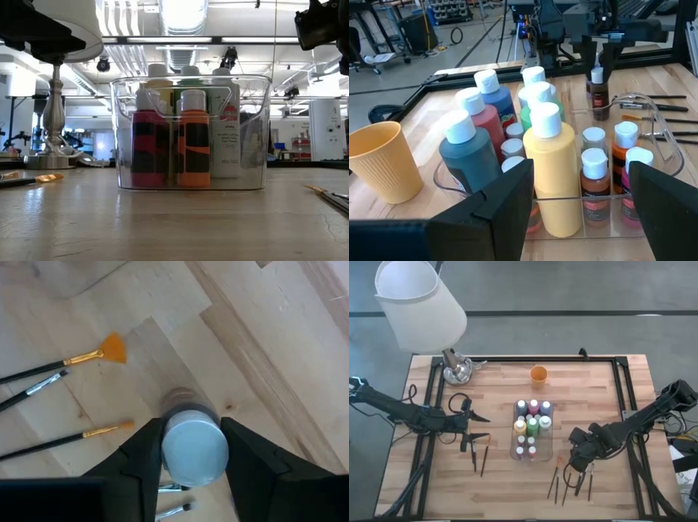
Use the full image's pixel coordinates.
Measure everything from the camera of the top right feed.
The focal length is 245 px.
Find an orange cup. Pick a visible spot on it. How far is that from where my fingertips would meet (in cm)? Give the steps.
Where the fingertips would meet: pixel (582, 170), depth ≈ 11.0 cm
Orange cup: pixel (378, 159), depth ≈ 31.1 cm
Forward = object depth - fingertip depth = 31.1 - 11.0 = 20.1 cm
Right of the fingertips ≈ -24.2 cm
Down from the fingertips ≈ 2.2 cm
Distance = √(forward² + right² + down²) = √(20.1² + (-24.2)² + 2.2²) = 31.5 cm
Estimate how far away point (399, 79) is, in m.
3.211
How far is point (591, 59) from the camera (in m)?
0.437
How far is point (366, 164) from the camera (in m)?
0.307
